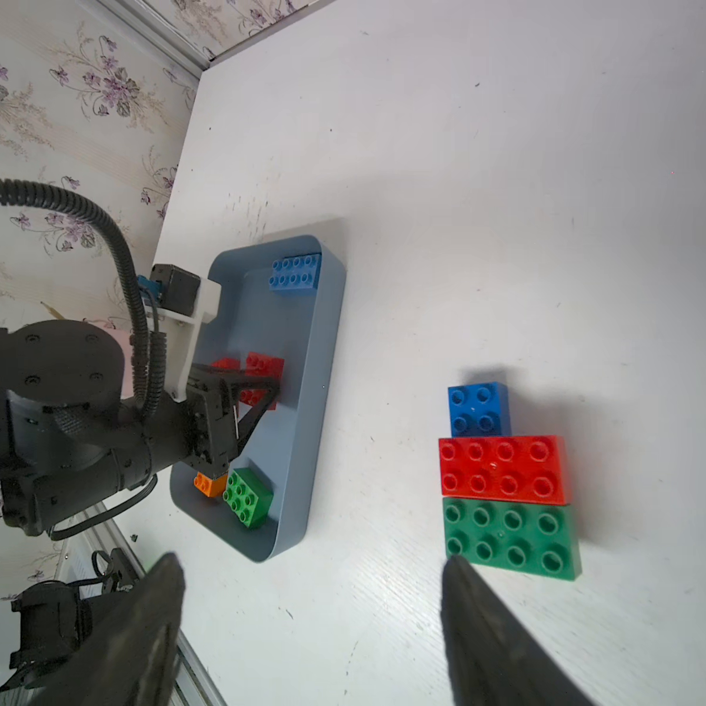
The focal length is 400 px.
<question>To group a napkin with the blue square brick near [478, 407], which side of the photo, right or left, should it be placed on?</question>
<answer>right</answer>
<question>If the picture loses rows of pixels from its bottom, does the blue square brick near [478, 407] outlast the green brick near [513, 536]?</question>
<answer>yes</answer>
